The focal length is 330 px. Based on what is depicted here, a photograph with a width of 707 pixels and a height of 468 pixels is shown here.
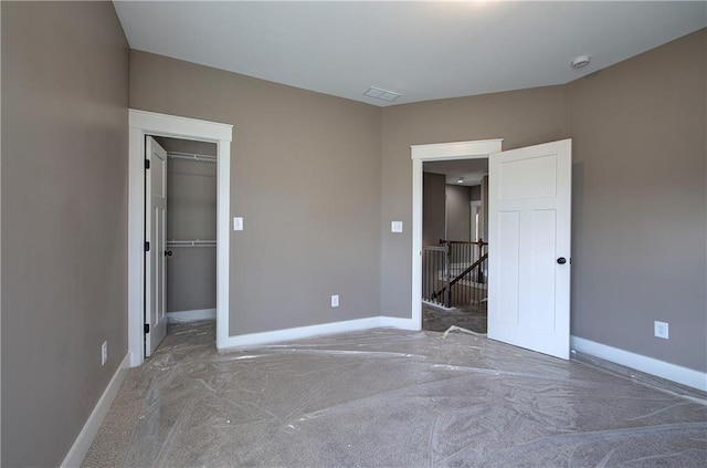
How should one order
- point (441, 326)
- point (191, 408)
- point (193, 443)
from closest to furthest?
point (193, 443), point (191, 408), point (441, 326)

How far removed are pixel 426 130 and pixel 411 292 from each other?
6.02 feet

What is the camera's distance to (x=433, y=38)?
2473mm

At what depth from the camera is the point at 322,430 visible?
1.83 m

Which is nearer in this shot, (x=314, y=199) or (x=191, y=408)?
(x=191, y=408)

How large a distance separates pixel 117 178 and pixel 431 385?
106 inches

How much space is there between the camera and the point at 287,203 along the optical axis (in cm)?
330

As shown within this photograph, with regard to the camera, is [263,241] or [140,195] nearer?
[140,195]

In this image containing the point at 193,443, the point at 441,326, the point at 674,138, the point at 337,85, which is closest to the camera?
the point at 193,443

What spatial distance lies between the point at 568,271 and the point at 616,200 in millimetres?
732

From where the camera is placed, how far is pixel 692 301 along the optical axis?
2.40 m

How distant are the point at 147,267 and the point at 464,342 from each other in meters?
3.01

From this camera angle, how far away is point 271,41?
2531mm

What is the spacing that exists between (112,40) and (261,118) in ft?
4.06

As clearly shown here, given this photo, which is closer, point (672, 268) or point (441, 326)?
point (672, 268)

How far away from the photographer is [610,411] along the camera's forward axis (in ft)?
6.72

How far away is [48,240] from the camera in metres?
1.31

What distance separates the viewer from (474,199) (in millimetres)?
10586

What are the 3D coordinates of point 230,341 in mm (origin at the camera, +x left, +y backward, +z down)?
(1144, -3035, 995)

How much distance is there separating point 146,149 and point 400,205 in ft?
8.28

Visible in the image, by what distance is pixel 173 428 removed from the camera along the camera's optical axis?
1.83 m

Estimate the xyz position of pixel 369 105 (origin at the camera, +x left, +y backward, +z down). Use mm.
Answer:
(-184, -3750, -1471)

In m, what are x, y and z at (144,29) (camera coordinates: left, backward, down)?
(1.55, -2.41, -1.51)
